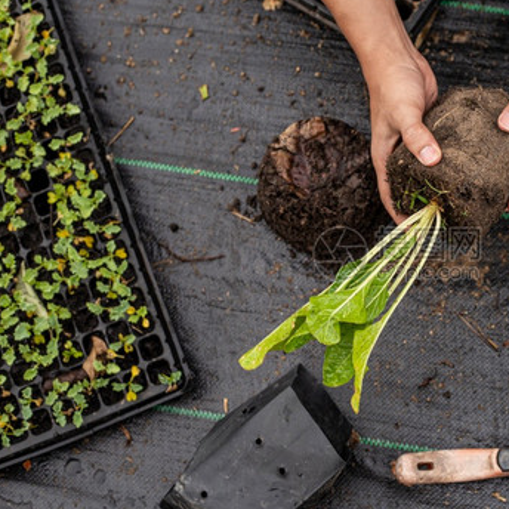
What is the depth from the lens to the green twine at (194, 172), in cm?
111.0
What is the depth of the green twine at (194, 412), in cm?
107.7
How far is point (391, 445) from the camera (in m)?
1.064
